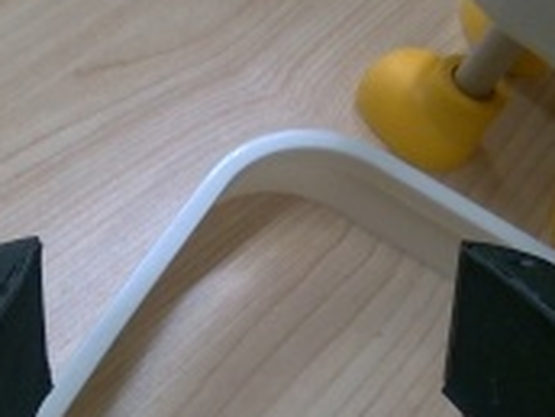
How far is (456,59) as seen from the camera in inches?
9.27

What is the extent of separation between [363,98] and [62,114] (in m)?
0.103

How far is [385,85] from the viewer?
0.243m

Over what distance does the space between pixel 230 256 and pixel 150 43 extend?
0.084m

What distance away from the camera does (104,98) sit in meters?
0.223

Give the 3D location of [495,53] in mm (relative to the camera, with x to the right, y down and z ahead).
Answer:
(63, -45, 219)

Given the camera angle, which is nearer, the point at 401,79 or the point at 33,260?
the point at 33,260

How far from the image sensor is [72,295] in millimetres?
185

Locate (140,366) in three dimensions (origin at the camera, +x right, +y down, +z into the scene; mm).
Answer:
(-37, 42, 181)

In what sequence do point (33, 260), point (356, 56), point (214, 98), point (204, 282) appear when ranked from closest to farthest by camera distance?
point (33, 260)
point (204, 282)
point (214, 98)
point (356, 56)

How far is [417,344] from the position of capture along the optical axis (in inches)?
8.29

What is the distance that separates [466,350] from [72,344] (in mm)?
113

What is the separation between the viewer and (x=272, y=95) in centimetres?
24.4

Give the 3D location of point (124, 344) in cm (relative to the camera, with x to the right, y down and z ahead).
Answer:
(-4.1, 3.6, 18.3)

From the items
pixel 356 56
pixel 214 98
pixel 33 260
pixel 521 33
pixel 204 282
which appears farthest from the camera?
pixel 356 56

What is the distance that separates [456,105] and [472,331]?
0.142 metres

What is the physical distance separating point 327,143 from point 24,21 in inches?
4.46

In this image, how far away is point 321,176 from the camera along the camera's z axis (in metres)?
0.211

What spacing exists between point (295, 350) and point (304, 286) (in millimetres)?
21

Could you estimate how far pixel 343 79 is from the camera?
25.8 centimetres

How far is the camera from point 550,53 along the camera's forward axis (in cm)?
17.7

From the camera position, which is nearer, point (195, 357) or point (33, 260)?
point (33, 260)
